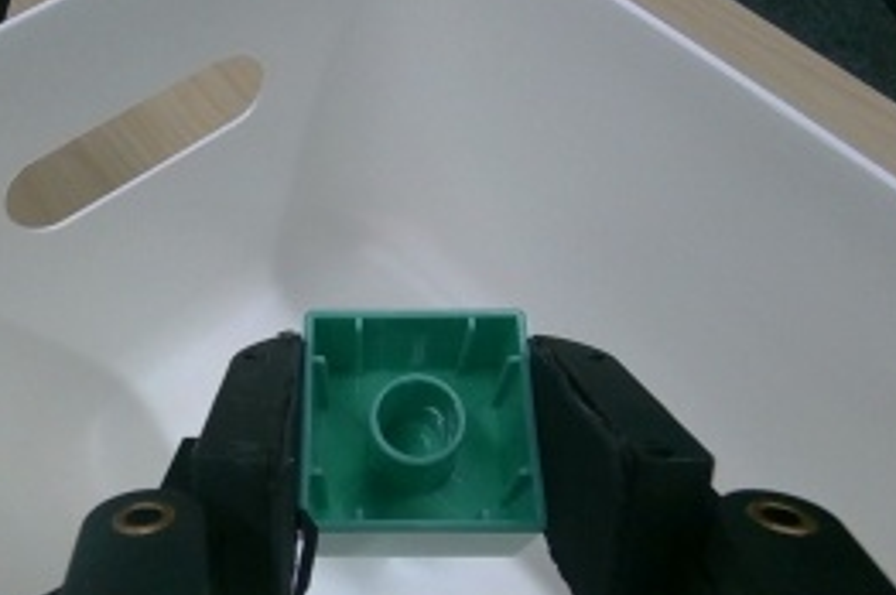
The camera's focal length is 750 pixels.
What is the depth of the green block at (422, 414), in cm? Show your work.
Physical size ≈ 3.2 cm
Edges: (422, 312), (422, 555)
Size in the image = 555 - 312 = 243 px
Depth = focal length × physical size / size in the image = 750 × 3.2 / 243 = 9.9 cm
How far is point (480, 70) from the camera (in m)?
0.210
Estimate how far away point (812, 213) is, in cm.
15.6
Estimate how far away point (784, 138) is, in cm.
15.2
